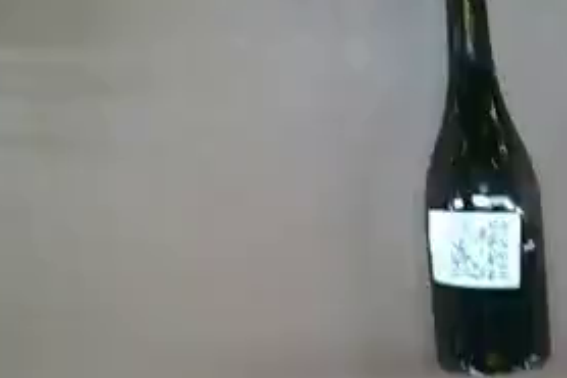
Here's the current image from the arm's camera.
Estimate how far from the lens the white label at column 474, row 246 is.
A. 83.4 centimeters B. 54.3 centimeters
B.
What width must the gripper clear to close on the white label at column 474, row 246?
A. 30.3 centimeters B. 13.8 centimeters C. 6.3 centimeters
C.
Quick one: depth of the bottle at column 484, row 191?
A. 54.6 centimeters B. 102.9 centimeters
A.
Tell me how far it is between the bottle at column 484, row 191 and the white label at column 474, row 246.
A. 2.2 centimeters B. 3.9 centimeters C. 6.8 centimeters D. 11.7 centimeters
B.
